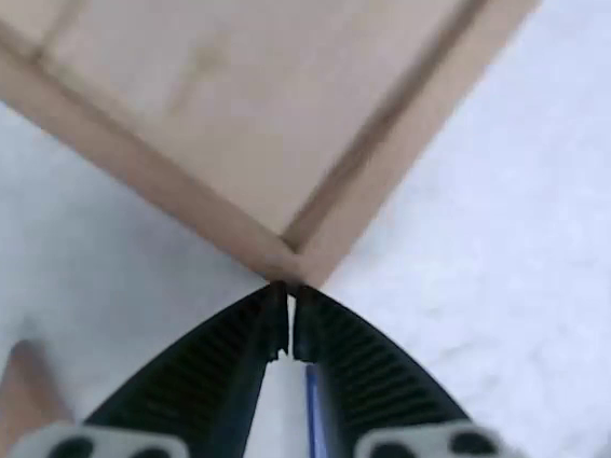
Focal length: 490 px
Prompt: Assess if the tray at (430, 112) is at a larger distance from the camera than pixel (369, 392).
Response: yes

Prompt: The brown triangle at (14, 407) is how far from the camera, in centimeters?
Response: 12.6 cm

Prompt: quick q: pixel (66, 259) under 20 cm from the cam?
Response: yes

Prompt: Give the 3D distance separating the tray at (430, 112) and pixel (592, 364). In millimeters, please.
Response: 84 mm

